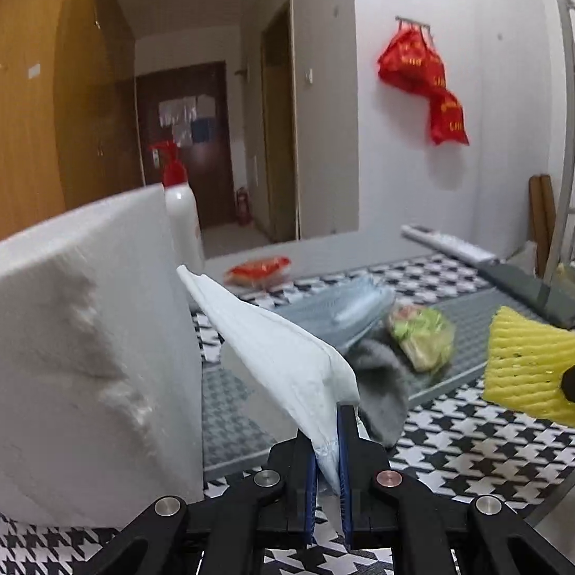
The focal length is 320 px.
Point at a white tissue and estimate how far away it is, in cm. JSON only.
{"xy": [272, 345], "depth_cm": 11.4}
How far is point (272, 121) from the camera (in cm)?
225.6
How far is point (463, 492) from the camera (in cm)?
16.8
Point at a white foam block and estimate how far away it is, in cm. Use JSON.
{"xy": [52, 355], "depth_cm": 8.0}
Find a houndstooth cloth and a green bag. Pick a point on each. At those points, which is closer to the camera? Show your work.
Houndstooth cloth: pixel (481, 455), depth ≈ 18.9 cm
Green bag: pixel (421, 337), depth ≈ 26.1 cm
Comparison: 18.9 < 26.1
Answer: houndstooth cloth
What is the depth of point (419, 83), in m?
1.052
